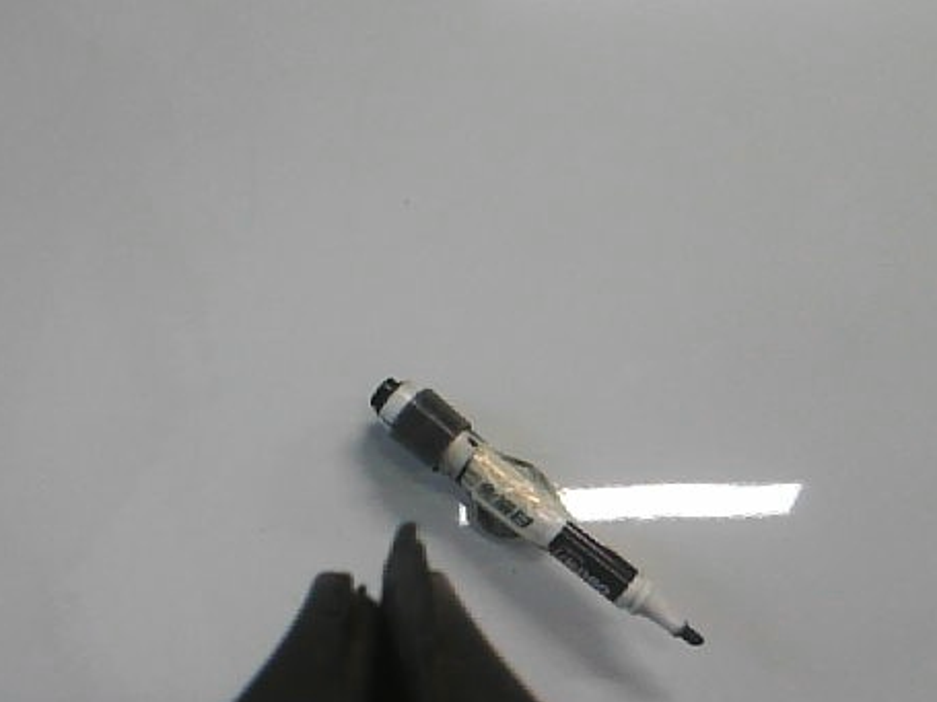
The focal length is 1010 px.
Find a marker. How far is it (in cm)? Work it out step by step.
Position in the image: (513, 499)
Endpoints: (389, 378), (626, 610)
Apparent size = √((626 − 389)² + (610 − 378)²) = 332 px
Physical size ≈ 11.2 cm
Depth = focal length × physical size / apparent size = 1010 × 11.2 / 332 = 34.1 cm
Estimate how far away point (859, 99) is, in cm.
39.6
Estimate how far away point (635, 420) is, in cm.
37.2
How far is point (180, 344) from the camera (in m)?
0.380
